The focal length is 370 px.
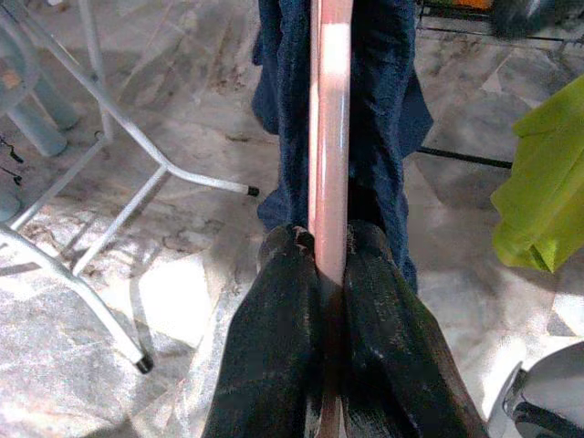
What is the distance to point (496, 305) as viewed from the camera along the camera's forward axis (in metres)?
0.787

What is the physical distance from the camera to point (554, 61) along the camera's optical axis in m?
1.215

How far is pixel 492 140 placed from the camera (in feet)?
3.397

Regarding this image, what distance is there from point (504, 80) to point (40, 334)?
4.749ft

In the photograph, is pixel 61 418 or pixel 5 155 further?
pixel 5 155

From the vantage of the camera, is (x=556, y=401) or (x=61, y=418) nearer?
(x=556, y=401)

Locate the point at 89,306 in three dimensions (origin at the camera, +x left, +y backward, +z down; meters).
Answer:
(0.406, -0.725, 0.171)

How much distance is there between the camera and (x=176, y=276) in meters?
0.842

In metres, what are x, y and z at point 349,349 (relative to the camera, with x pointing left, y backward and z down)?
(-0.009, -0.064, 0.023)

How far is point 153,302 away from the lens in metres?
0.808

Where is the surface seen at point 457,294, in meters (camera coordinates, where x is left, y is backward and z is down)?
(-0.353, -0.802, 0.163)

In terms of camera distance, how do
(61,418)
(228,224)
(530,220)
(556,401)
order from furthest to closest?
1. (228,224)
2. (61,418)
3. (530,220)
4. (556,401)

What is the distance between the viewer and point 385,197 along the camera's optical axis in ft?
0.361

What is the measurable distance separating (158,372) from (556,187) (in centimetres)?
74.3

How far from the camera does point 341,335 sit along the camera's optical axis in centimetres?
7.3

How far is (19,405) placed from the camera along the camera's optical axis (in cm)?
70.2

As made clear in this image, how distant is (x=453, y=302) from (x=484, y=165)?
1.356 feet

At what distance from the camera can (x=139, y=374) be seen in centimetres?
72.8

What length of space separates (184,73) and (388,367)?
4.471 feet

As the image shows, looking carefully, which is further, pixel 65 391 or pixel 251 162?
pixel 251 162

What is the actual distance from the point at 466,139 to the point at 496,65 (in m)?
0.386

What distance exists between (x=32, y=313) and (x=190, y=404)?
0.412m

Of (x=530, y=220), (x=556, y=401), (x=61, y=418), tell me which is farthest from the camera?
(x=61, y=418)
